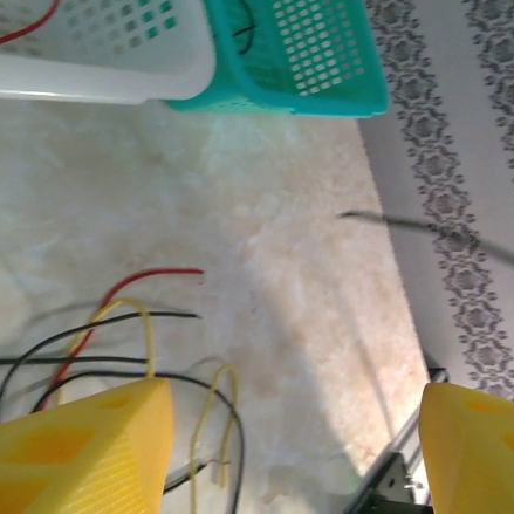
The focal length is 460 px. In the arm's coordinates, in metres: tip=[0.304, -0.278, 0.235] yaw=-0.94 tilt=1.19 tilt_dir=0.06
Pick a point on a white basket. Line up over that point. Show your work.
White basket: at (128, 40)
Spot straight below the gripper: left of the picture
Offset right in the picture ≈ 0.023 m
Offset up in the picture ≈ 0.223 m
Picture right, in the arm's axes = (cos(yaw), sin(yaw)) = (cos(-0.94), sin(-0.94)) = (0.590, -0.808)
Picture up, in the arm's axes = (-sin(yaw), cos(yaw)) = (0.808, 0.590)
Move = offset right × picture right + offset up × picture up = 0.023 × (0.590, -0.808) + 0.223 × (0.808, 0.590) = (0.194, 0.113) m
Goal = tip + move = (0.304, -0.278) + (0.194, 0.113) = (0.498, -0.165) m
Distance to move = √(0.194² + 0.113²) = 0.225 m
Lined up already (within 0.02 m)? 0.225 ≥ 0.02, so no
